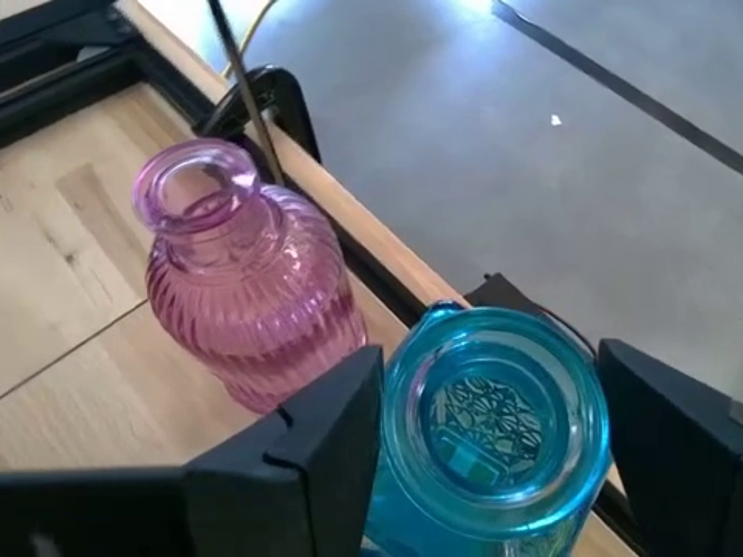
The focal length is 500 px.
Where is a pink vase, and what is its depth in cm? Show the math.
Position in the image: (246, 280)
Edge pixels: (159, 322), (316, 209)
Apparent span = sqrt((316 - 159)**2 + (322 - 209)**2) = 193 px
True span ~ 5.7 cm
Distance = focal length * true span / apparent span = 500 * 5.7 / 193 = 14.8 cm
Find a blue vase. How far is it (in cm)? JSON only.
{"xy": [494, 435], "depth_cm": 10.2}
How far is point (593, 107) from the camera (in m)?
1.600
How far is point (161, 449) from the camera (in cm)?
21.4
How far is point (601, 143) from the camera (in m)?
1.524
